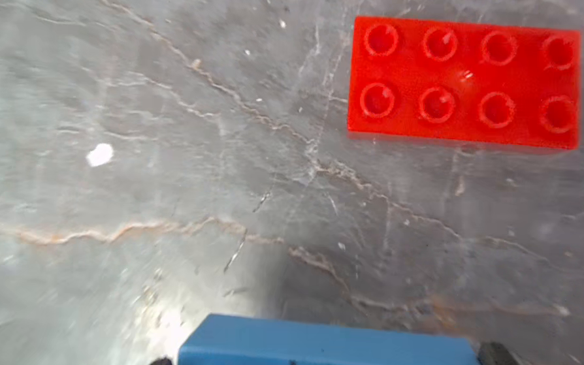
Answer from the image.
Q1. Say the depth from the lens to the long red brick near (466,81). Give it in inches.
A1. roughly 4.7 inches

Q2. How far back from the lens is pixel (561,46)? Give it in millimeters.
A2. roughly 117 millimeters

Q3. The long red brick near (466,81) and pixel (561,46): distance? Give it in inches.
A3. roughly 1.1 inches

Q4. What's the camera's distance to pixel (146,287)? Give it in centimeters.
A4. roughly 14.9 centimeters

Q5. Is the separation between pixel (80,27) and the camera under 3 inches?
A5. no

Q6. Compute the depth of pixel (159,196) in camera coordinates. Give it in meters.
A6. roughly 0.149 meters

